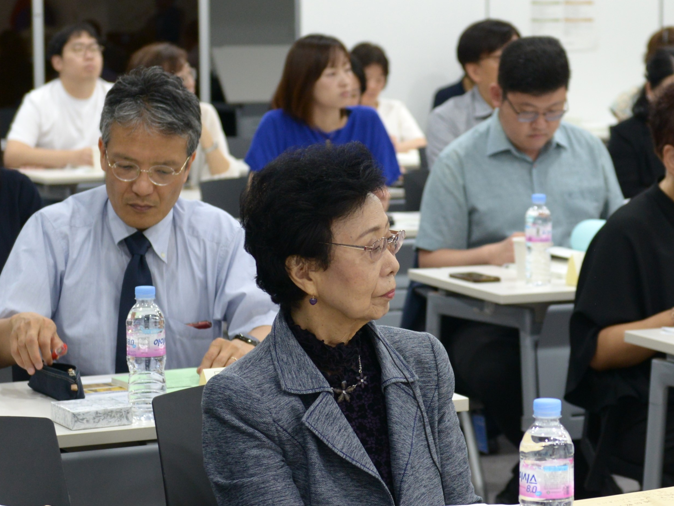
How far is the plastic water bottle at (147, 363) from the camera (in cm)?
339.3
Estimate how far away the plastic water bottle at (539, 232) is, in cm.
493.8
